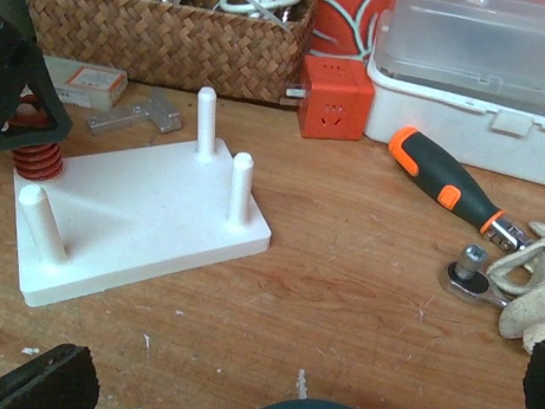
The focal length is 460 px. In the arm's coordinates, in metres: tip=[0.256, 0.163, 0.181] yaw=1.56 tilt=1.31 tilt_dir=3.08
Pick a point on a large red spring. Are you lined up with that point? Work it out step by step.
Large red spring: pixel (38, 161)
Where the gripper would land if lowered vertically: below the image
Error right in the image ~ -0.165 m
Error up in the image ~ 0.196 m
Image right, in the arm's axes = (cos(yaw), sin(yaw)) = (cos(1.56), sin(1.56)) = (0.011, 1.000)
Image up, in the arm's axes = (-sin(yaw), cos(yaw)) = (-1.000, 0.011)
Move = error right * image right + error up * image up = -0.165 * (0.011, 1.000) + 0.196 * (-1.000, 0.011) = (-0.198, -0.163) m
New position = tip + move = (0.256, 0.163) + (-0.198, -0.163) = (0.058, 0.000) m
Distance to move = sqrt((-0.198)**2 + (-0.163)**2) = 0.256 m
Lined up (within 0.02 m)? 0.256 >= 0.02, so no
